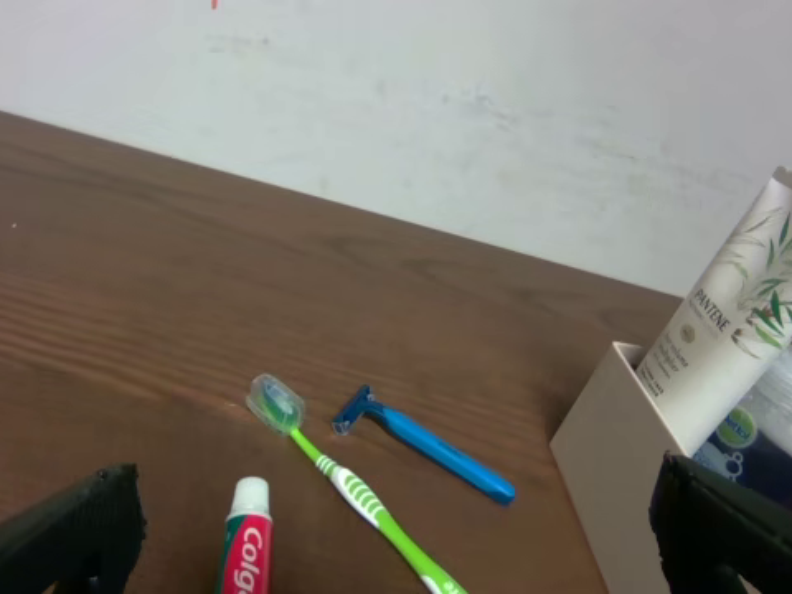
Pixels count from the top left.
The side offset from the fingertips to the toothbrush near (274, 403) works out to 2.6 in left.
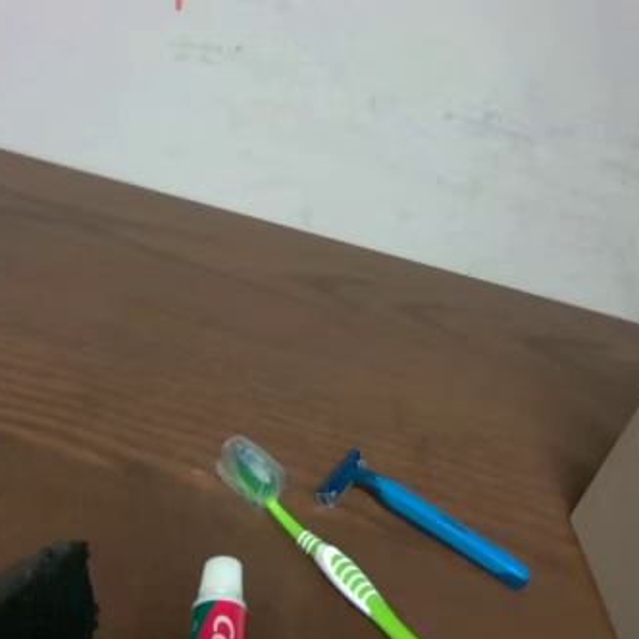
The side offset from the fingertips to the blue razor handle works out to 0.5 in right.
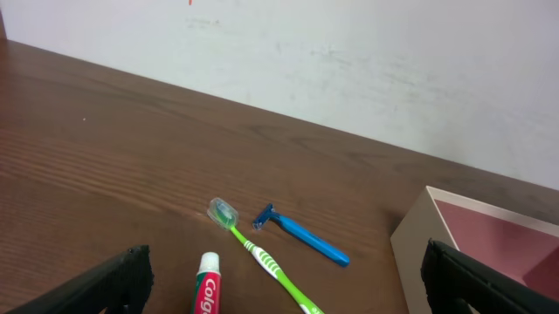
The side offset from the fingertips to the blue razor handle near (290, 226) works out to 0.4 in right.
